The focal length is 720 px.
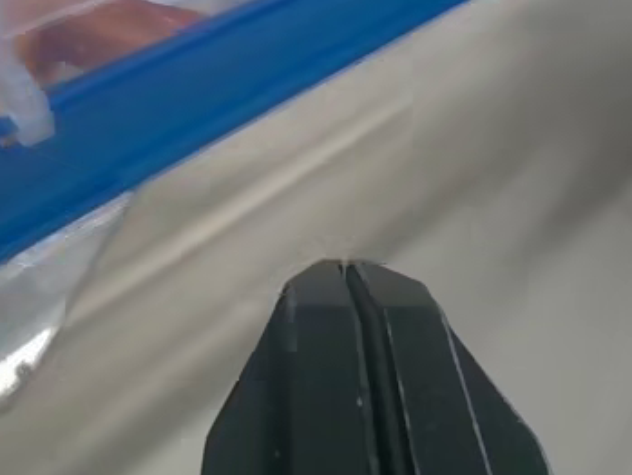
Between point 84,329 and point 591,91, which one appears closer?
point 84,329

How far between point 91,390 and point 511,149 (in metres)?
0.15

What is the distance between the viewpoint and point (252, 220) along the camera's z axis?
0.652 ft

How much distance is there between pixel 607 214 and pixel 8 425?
0.18 meters

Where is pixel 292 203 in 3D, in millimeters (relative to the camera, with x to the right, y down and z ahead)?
(-7, -10, 204)

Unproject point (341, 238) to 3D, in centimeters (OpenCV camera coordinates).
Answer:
(0.7, 0.0, 20.1)

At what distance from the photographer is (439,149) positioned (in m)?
0.22

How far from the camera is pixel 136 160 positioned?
0.412 feet

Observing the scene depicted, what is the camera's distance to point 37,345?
0.548ft

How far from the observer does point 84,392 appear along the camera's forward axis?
16.4cm

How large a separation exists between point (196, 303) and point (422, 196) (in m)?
0.07

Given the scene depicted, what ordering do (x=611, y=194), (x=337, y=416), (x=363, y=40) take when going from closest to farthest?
1. (x=337, y=416)
2. (x=363, y=40)
3. (x=611, y=194)

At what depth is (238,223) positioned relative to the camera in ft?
0.65

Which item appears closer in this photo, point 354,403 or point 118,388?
point 354,403

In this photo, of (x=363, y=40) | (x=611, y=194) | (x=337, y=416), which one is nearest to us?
(x=337, y=416)

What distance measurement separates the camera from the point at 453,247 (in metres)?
0.21

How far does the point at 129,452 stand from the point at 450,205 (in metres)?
0.11

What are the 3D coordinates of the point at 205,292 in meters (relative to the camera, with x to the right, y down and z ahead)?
(-0.029, 0.014, 0.185)

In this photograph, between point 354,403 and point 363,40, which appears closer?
point 354,403

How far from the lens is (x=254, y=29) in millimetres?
122

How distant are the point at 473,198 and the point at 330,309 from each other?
0.15 meters

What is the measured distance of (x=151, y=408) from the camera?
0.544 ft
